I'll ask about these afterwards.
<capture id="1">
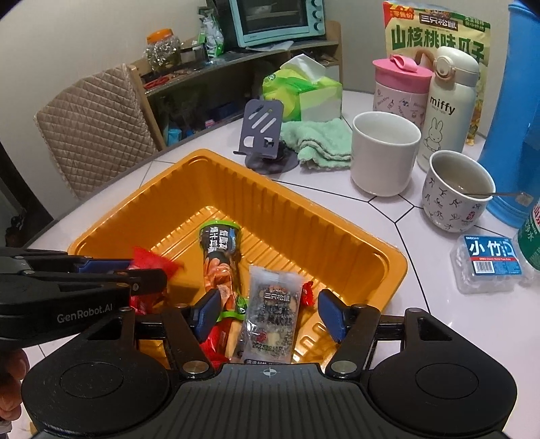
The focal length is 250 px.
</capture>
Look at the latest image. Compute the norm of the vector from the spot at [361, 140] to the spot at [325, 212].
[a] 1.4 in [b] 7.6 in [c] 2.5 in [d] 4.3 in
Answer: d
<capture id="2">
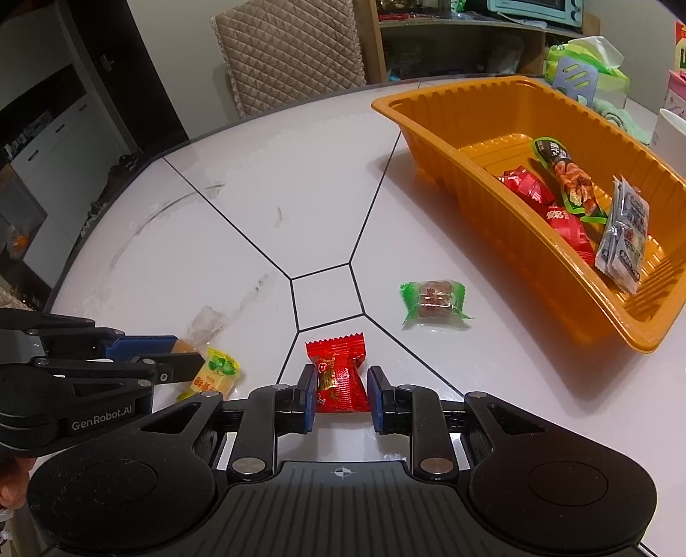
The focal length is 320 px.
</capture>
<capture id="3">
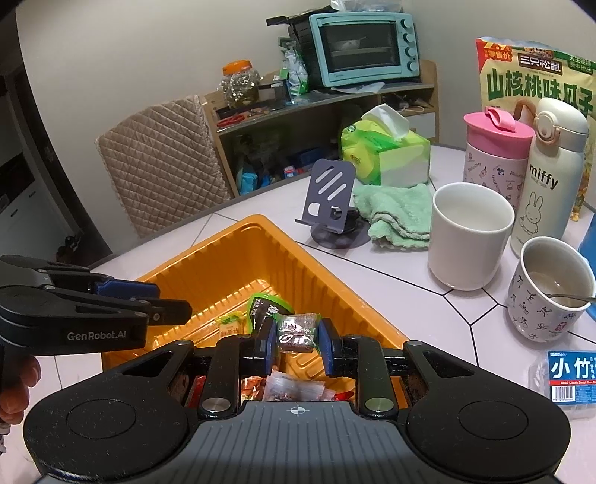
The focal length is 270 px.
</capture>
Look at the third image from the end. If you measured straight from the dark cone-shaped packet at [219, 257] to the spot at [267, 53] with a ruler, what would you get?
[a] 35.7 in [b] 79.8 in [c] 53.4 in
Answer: a
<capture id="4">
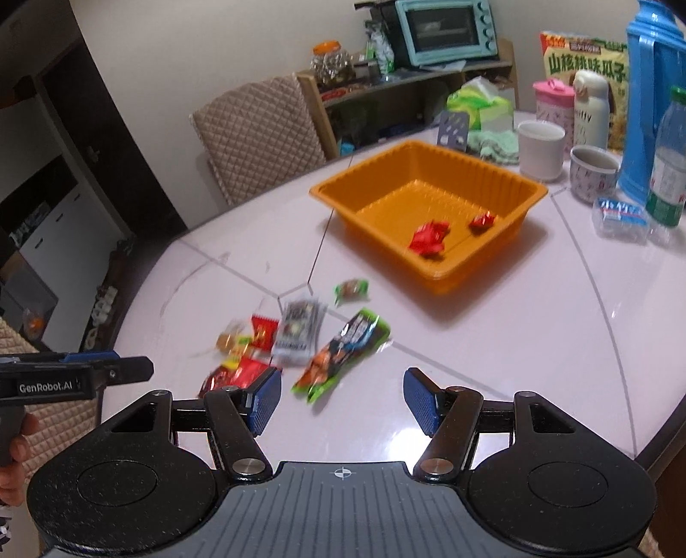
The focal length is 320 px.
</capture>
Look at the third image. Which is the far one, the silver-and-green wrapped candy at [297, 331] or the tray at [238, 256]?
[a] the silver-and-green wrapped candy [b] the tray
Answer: b
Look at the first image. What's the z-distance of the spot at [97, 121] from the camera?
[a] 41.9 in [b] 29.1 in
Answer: b
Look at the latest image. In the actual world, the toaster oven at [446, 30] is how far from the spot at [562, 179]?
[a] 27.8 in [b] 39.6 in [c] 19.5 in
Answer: b
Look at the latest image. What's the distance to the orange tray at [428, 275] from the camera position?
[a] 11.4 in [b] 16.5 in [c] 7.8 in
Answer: a
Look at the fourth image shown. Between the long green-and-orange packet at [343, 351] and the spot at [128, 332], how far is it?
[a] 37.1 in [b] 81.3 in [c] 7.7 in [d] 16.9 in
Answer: d
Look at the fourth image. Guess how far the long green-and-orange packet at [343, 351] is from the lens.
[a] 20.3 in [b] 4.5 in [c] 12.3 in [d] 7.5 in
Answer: c
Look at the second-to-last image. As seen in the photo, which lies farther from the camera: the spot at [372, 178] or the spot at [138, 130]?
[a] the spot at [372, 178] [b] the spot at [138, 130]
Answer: b
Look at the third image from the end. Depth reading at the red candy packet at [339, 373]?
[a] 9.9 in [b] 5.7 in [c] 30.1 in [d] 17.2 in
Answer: b
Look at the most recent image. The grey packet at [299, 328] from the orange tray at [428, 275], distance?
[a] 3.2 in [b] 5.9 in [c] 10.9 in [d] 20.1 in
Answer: b
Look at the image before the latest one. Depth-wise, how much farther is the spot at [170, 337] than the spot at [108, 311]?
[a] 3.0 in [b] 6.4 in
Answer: b
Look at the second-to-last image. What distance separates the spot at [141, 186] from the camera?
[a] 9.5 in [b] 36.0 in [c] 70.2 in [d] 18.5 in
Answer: b
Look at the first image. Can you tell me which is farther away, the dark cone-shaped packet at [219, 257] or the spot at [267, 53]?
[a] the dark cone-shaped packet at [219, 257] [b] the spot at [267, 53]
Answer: b
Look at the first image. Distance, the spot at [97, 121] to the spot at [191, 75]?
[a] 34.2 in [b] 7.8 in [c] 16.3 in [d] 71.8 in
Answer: c
